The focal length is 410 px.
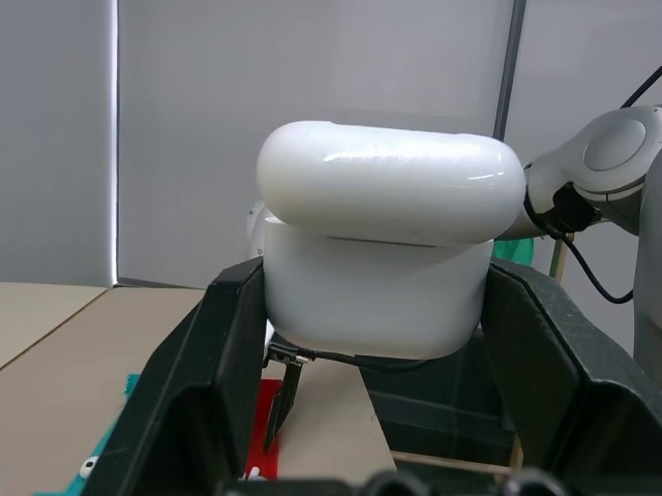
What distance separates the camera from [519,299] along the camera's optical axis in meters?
0.078

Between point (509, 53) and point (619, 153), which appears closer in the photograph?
point (619, 153)

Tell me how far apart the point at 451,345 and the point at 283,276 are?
41 millimetres

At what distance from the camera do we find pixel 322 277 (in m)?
0.089

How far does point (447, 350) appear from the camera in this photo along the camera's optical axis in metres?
0.094

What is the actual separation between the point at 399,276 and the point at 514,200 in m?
0.027

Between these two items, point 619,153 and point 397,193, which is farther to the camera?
point 619,153

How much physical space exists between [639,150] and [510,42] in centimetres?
93.4

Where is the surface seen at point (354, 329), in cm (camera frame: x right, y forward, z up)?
(0.5, 9.0, -1.7)

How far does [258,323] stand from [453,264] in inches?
1.74

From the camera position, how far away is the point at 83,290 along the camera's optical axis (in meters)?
0.621

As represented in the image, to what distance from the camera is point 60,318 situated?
20.44 inches

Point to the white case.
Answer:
(377, 248)

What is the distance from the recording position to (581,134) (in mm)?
318

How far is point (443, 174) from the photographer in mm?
73

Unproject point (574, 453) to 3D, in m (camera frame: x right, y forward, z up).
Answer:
(0.038, 0.064, -0.032)

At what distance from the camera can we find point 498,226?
3.04 inches

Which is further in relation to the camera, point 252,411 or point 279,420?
point 279,420
